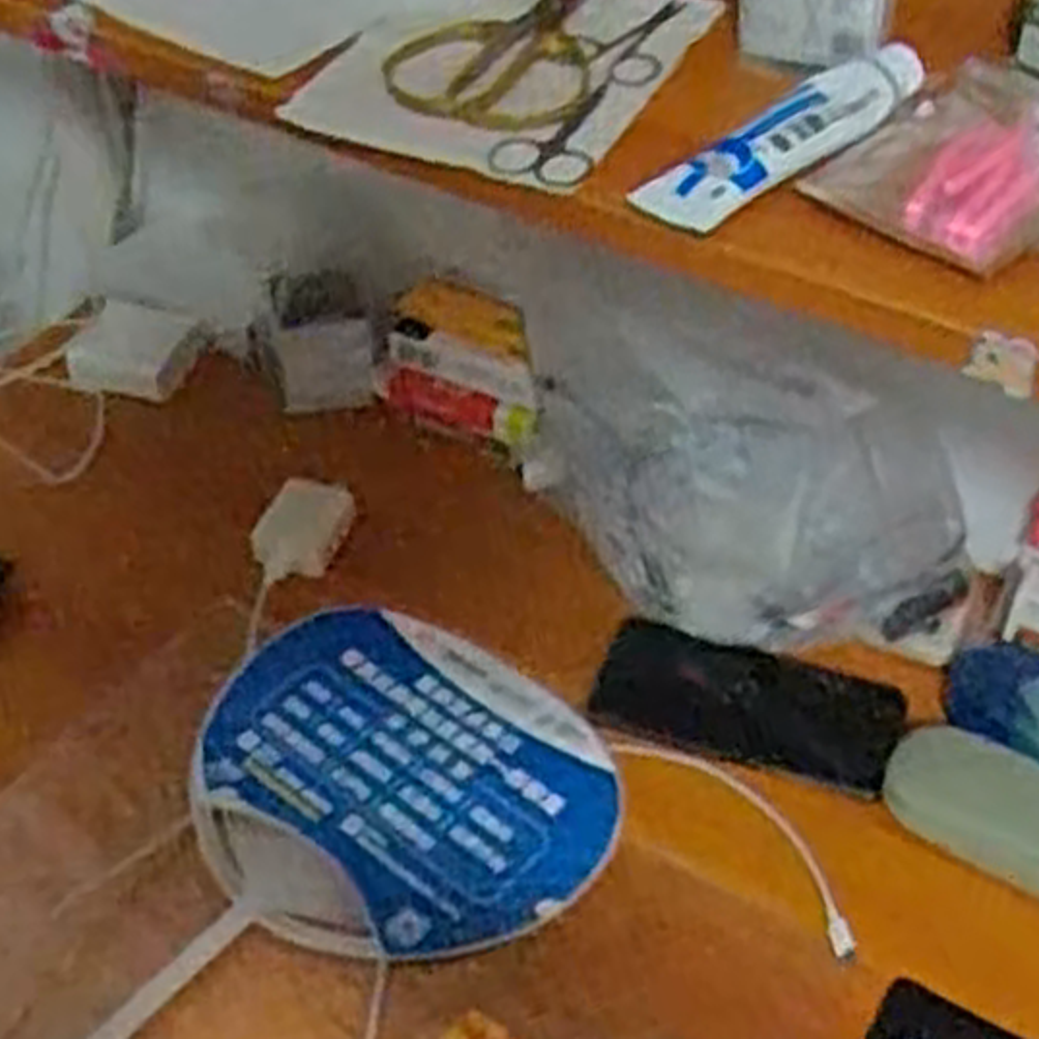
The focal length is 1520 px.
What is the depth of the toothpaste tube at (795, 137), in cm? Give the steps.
Endpoints: (652, 218), (917, 54)
True span ≈ 12.0 cm
Apparent span = sqrt((917 - 652)^2 + (218 - 54)^2) = 312 px
Depth = focal length * true span / apparent span = 1520 * 12.0 / 312 = 58.5 cm
